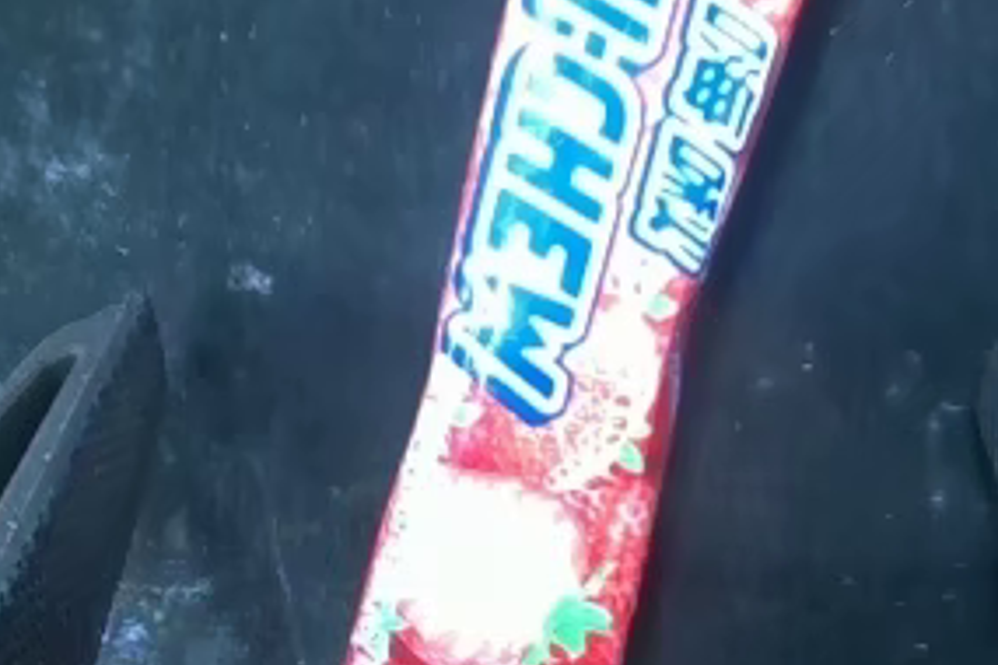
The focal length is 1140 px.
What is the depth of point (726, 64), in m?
0.113
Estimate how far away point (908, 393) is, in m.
0.133
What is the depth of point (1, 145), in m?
0.135
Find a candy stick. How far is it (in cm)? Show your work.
Position in the image: (579, 362)
Edge pixels: (437, 318), (679, 378)
Span in pixels = √((679 - 437)² + (378 - 318)²) = 249 px
Actual span ≈ 2.6 cm
Distance from the camera = focal length · actual span / span in pixels = 1140 · 2.6 / 249 = 11.9 cm
